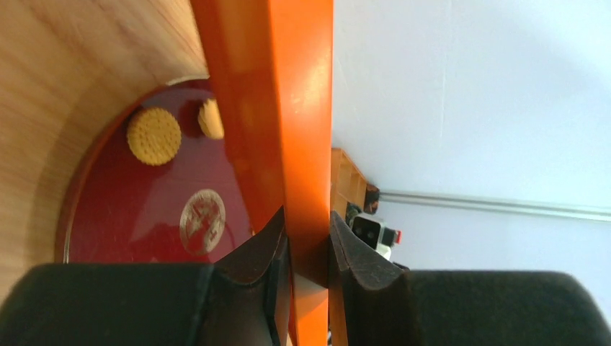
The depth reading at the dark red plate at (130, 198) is 25.4 cm.
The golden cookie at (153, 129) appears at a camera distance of 25.8 cm.
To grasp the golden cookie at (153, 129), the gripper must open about 4.7 cm.
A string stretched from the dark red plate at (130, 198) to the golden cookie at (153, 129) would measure 6.0 cm.
